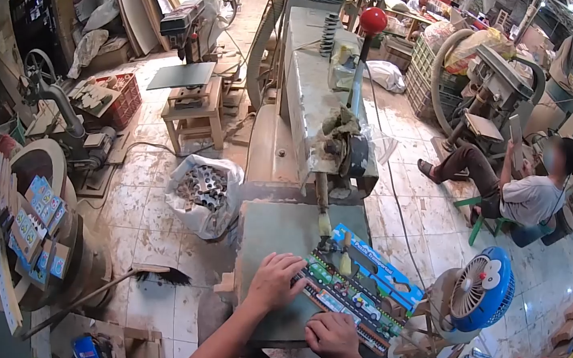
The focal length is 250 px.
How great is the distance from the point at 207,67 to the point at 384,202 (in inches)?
54.42

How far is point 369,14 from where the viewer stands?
0.708 ft

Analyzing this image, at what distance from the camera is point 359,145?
26.4cm

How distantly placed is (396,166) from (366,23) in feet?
5.335

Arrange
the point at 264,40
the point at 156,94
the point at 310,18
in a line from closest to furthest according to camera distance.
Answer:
the point at 310,18, the point at 264,40, the point at 156,94

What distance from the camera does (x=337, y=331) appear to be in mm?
444

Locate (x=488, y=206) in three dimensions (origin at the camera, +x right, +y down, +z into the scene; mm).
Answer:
(1227, 159, 1150)

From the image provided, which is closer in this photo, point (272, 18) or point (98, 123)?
point (272, 18)

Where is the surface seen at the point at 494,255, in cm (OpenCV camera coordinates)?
(53.6, 19.6, 45.5)

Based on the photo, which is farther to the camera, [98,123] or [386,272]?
[98,123]

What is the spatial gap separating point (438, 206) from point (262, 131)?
133.2 cm

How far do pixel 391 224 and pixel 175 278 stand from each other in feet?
4.300

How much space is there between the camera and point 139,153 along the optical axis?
165.0 cm

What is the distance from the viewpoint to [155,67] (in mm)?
2326

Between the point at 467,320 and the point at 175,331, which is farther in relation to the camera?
the point at 175,331

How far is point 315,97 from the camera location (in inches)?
15.65

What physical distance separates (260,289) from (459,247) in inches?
59.04

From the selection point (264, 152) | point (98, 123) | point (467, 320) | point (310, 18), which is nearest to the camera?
point (467, 320)

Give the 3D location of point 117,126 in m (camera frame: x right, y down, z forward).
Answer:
(-1.435, -0.447, 1.704)

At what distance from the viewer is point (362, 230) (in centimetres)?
65.2

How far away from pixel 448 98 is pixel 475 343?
6.905 feet

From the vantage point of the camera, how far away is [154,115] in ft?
6.024

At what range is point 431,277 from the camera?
4.002ft
